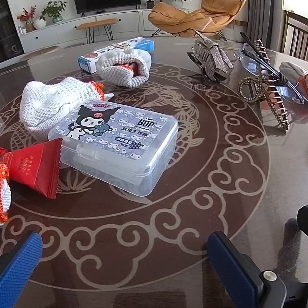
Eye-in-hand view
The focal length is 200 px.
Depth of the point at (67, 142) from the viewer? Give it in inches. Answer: Estimated at 5.5 in.
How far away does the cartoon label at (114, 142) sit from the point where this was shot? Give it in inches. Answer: Around 5.4 in.
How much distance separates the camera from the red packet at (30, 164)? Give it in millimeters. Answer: The red packet at (30, 164) sits about 126 mm away.
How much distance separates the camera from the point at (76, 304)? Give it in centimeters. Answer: Somewhere near 8.9 cm.
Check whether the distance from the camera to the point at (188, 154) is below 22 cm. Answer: Yep.
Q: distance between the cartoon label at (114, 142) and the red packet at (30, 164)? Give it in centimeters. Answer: I'd say 6.5 cm.
